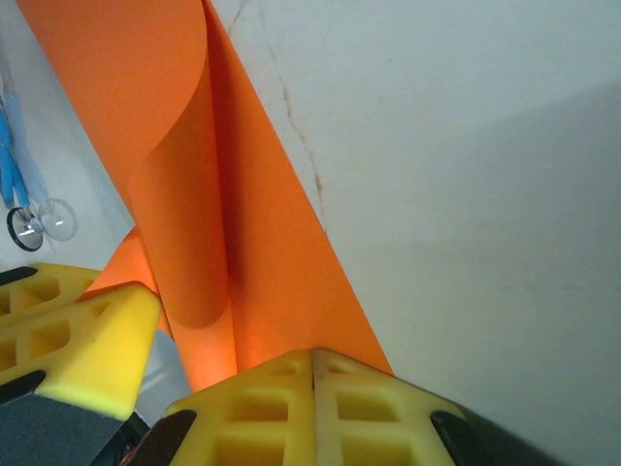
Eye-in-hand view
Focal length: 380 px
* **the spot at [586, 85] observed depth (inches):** 1.5
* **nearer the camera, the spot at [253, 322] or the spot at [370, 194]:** spot at [370, 194]
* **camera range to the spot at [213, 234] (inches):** 3.7
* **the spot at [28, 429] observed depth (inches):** 4.0
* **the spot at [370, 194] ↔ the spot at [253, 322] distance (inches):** 2.4
